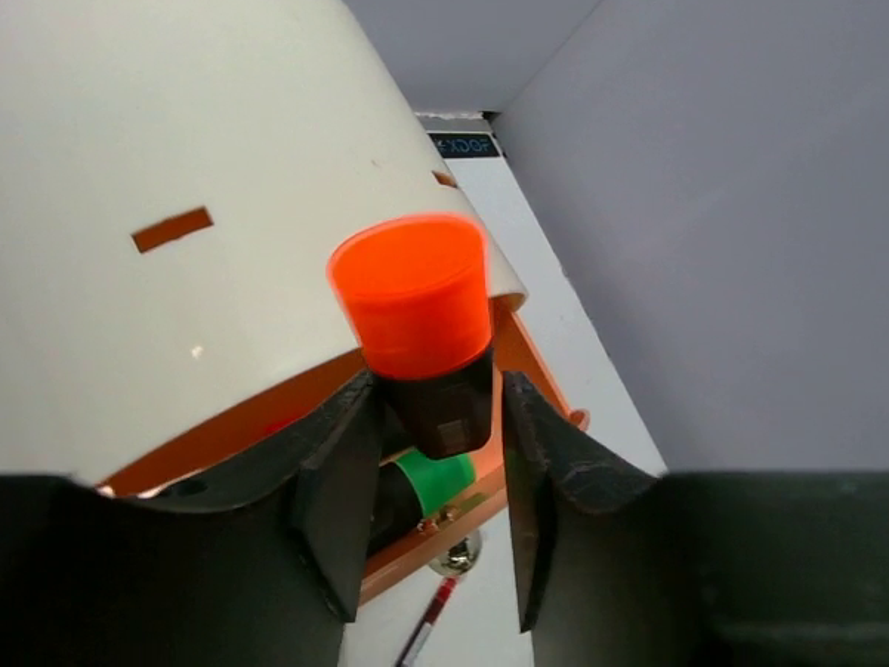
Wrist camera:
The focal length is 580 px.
Where is the drawer at (518, 343) left-right relative to the gripper fingers, and how far? I need it in inches.

1.3 inches to the right

What's the distance to the drawer at (518, 343) from the camera position? I need it in inches.

11.4 inches

